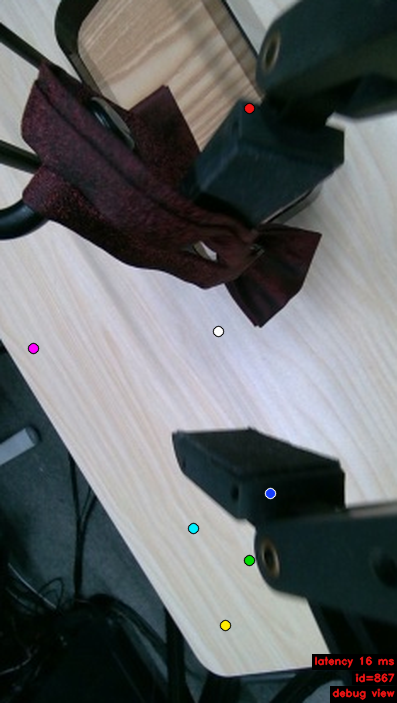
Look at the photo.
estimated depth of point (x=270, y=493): 0.075 metres
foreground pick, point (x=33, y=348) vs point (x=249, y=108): Point (x=249, y=108)
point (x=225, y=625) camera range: 0.343 metres
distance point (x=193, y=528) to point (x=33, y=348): 0.226 metres
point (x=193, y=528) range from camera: 0.332 metres
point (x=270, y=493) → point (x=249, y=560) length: 0.286 metres
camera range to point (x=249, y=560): 0.316 metres
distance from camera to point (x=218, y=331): 0.282 metres
